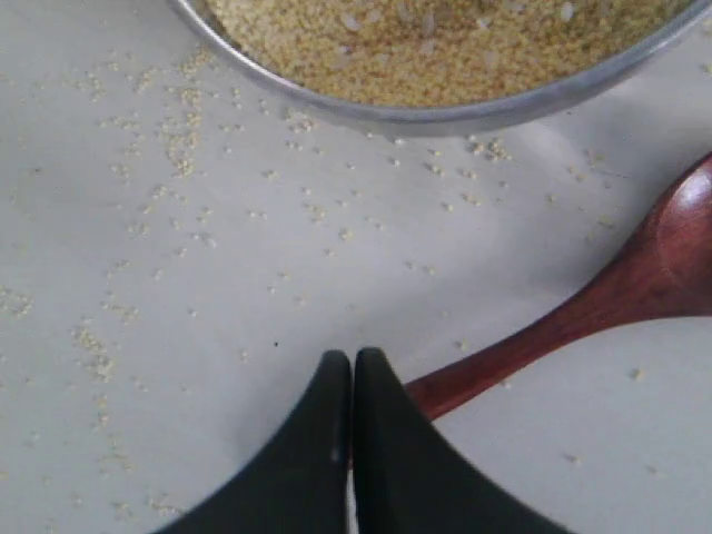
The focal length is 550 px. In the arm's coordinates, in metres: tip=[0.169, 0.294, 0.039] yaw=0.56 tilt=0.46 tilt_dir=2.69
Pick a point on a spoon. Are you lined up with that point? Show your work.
Spoon: at (623, 289)
Where the gripper would land: (387, 356)
Error right in the image ≈ 0.064 m
Error up in the image ≈ 0.023 m
Image right, in the arm's axes = (cos(yaw), sin(yaw)) = (cos(0.56), sin(0.56)) = (0.847, 0.531)
Image up, in the arm's axes = (-sin(yaw), cos(yaw)) = (-0.531, 0.847)
Move = error right × image right + error up × image up = 0.064 × (0.847, 0.531) + 0.023 × (-0.531, 0.847) = (0.042, 0.053) m
Target = tip + move = (0.169, 0.294) + (0.042, 0.053) = (0.211, 0.347) m
Length of the move = √(0.042² + 0.053²) = 0.068 m
Lined up (within 0.02 m)? 0.068 ≥ 0.02, so no
